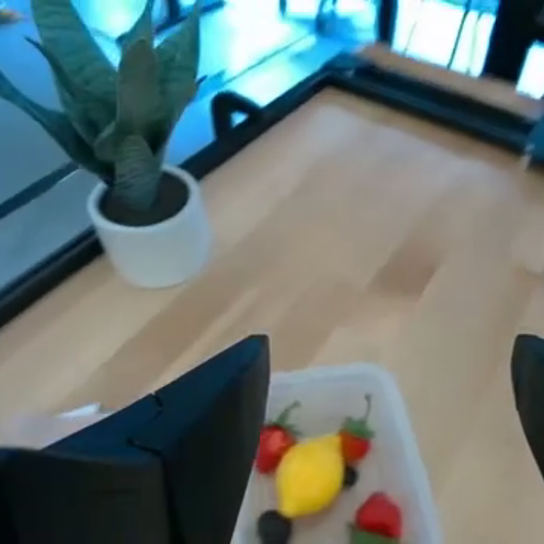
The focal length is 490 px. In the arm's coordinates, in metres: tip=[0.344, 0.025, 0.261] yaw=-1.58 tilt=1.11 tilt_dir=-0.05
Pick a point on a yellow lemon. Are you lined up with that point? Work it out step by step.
Yellow lemon: pixel (312, 469)
Going straight down, the gripper lands: below the picture
Gap right in the picture ≈ -0.008 m
Gap up in the picture ≈ 0.069 m
Picture right, in the arm's axes = (cos(yaw), sin(yaw)) = (cos(-1.58), sin(-1.58)) = (-0.009, -1.000)
Picture up, in the arm's axes = (-sin(yaw), cos(yaw)) = (1.000, -0.009)
Move = gap right × picture right + gap up × picture up = -0.008 × (-0.009, -1.000) + 0.069 × (1.000, -0.009) = (0.069, 0.007) m
Target = tip + move = (0.344, 0.025) + (0.069, 0.007) = (0.413, 0.032) m
Distance to move = √(0.069² + 0.007²) = 0.069 m
Lined up (within 0.02 m)? 0.069 ≥ 0.02, so no
